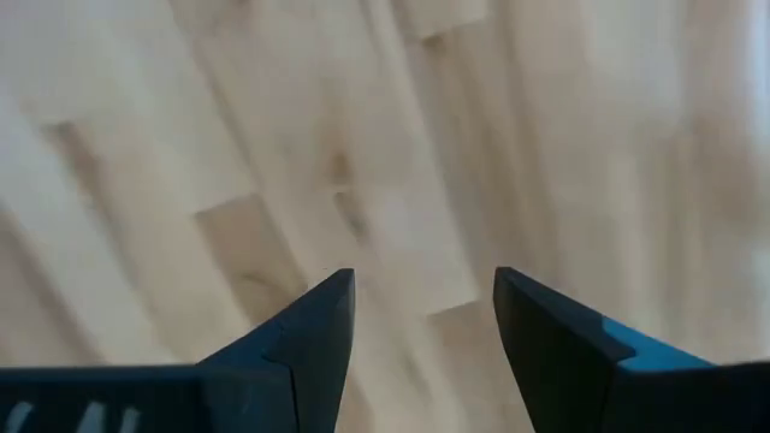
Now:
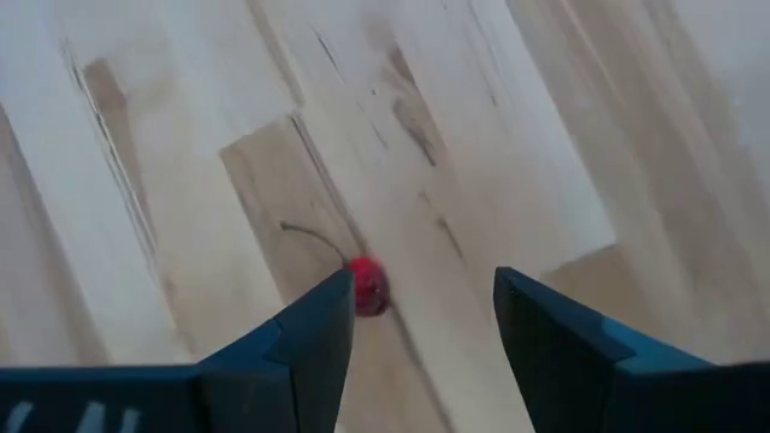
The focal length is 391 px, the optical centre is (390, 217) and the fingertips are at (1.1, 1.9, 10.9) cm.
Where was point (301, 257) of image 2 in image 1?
[261, 299]
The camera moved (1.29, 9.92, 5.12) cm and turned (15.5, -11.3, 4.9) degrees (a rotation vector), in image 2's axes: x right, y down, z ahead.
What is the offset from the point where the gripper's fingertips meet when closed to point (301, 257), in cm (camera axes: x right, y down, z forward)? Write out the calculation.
Same point in image 1: (261, 299)
Lens distortion: small
Corrected for the turn = (261, 299) rotated by (-15.5, 11.3, -4.9) degrees = (346, 421)
Parallax in y = 421 - 257 = 164 px
Pixels from centre = 421 - 217 = 204 px
Depth = (focal length * move down - pixels from centre * move ahead) / parallax = (391 * 9.92 - 204 * 5.12) / 164 = (3878.72 - 1044.48) / 164 = 2834.24 / 164 = 17.3 cm
Right of the camera = (x - centre x) * depth / focal length = (301 - 390) * 17.3 / 391 = -3.9 cm
Down from the camera = (y - centre y) * depth / focal length = (257 - 217) * 17.3 / 391 = 1.8 cm
From the fingertips = (right, down, depth) - fingertips = (-3.9, 1.8, 17.3) - (1.1, 1.9, 10.9) = (-5.0, -0.1, 6.4) cm
Between the fingers? no
